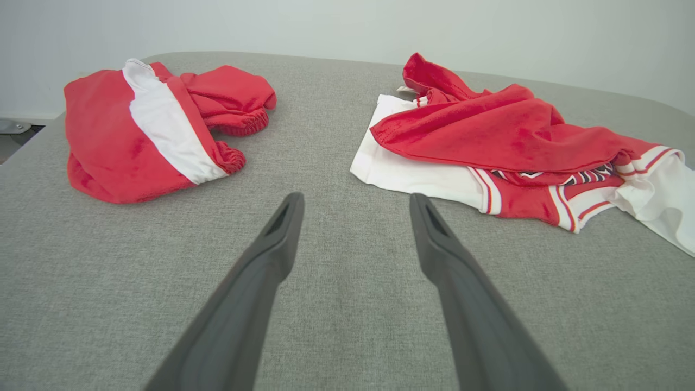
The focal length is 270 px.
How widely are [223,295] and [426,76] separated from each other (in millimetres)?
299

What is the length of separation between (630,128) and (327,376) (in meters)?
0.492

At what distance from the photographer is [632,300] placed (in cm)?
19.2

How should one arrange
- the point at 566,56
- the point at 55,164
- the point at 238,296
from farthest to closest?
the point at 566,56 > the point at 55,164 > the point at 238,296

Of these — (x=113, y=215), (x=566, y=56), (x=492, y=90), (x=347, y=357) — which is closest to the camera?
(x=347, y=357)

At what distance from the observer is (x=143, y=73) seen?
300 millimetres

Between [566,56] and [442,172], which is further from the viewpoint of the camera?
[566,56]

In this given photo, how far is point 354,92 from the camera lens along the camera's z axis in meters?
0.329

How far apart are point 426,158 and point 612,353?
0.631 ft

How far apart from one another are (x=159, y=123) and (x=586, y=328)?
0.352m

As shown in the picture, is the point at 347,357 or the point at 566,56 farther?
the point at 566,56

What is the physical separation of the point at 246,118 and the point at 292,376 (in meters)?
0.200

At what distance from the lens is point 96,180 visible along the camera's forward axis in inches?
7.57

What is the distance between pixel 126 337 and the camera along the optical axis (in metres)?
0.152

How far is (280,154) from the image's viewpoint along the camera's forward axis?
244 millimetres

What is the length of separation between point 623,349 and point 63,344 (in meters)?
0.368

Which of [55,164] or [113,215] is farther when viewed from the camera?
[55,164]

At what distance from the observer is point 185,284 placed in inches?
6.74

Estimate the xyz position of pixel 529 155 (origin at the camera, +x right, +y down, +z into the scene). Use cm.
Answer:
(16.1, -2.8, 23.3)

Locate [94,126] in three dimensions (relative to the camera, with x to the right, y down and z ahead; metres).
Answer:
(-0.225, -0.053, 0.224)

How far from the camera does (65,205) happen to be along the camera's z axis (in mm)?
199

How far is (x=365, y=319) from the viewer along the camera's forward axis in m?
0.170

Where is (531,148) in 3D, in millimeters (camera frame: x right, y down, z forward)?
(162, -34, 231)
